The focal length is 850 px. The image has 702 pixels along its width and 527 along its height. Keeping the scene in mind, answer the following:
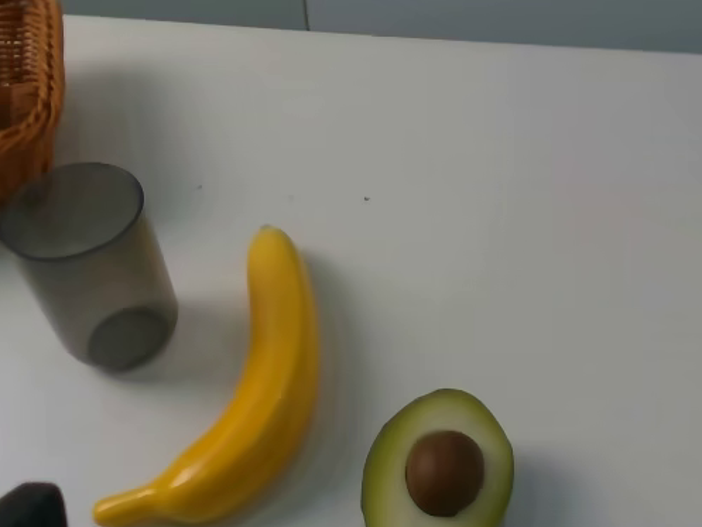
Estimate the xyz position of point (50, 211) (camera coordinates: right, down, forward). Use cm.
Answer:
(-15.0, -2.6, 43.1)

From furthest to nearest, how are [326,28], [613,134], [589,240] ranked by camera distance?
1. [326,28]
2. [613,134]
3. [589,240]

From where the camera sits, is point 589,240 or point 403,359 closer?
point 403,359

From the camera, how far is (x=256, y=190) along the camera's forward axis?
563 mm

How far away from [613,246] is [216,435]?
26.1 centimetres

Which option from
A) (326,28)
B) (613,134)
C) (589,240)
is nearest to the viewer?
(589,240)

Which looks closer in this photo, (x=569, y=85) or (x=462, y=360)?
(x=462, y=360)

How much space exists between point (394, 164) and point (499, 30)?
26.4cm

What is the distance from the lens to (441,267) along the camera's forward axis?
50.4 centimetres

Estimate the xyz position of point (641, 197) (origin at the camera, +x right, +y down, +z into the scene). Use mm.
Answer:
(183, -42, 536)

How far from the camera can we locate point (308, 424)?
1.419 ft

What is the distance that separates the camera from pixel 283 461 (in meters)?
0.41

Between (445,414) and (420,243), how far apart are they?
0.15 m

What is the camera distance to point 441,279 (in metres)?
0.50

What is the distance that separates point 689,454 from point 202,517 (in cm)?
23.5

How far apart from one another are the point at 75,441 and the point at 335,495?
5.44 inches

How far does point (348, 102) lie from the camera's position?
622mm

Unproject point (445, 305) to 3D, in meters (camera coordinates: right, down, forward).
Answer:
(0.054, 0.024, 0.485)

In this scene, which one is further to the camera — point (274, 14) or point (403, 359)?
point (274, 14)

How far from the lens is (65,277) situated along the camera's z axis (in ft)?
1.32

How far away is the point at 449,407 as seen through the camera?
0.39 meters

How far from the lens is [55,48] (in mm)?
574

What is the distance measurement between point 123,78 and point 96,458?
33.4 cm
